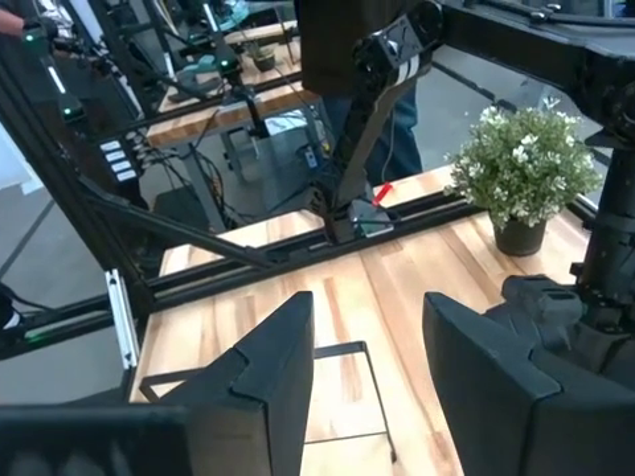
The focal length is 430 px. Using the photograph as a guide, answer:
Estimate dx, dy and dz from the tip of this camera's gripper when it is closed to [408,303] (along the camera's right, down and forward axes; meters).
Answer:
(0.116, 0.076, 0.510)

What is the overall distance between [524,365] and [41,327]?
0.891m

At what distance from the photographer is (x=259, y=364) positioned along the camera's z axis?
68 mm

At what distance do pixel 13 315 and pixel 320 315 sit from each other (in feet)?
1.747

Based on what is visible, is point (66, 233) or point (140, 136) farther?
point (66, 233)

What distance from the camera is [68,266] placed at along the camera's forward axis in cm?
273.4

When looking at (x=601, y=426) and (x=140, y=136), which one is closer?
(x=601, y=426)

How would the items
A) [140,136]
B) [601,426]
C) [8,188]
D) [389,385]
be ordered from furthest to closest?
[8,188], [140,136], [389,385], [601,426]

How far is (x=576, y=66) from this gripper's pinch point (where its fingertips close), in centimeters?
27.9

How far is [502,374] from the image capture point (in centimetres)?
6.7

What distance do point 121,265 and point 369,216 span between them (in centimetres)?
41.4

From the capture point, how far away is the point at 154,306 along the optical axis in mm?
749

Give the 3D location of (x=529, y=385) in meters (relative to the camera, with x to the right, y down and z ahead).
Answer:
(0.031, 0.022, 0.061)

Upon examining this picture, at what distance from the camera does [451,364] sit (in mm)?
88

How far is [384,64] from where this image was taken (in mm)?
432

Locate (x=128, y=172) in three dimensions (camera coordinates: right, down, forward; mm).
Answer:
(-764, -267, 1787)

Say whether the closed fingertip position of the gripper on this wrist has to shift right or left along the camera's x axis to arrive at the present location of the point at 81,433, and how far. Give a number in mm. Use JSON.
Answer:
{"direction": "left", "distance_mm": 35}

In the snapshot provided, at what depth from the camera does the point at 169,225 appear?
0.673m

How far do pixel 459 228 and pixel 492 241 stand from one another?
0.211 feet

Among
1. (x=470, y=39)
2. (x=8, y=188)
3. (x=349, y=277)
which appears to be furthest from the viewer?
(x=8, y=188)

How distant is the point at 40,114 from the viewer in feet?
1.858

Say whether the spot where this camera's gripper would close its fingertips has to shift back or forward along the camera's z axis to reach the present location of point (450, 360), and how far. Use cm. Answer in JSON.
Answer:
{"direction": "back", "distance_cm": 2.1}

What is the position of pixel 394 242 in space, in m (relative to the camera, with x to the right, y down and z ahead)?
(0.134, 0.008, 0.739)

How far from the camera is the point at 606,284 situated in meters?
0.316

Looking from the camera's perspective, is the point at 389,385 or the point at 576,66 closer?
the point at 576,66

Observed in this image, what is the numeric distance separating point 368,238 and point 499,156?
0.883ft

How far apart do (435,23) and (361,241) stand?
16.07 inches
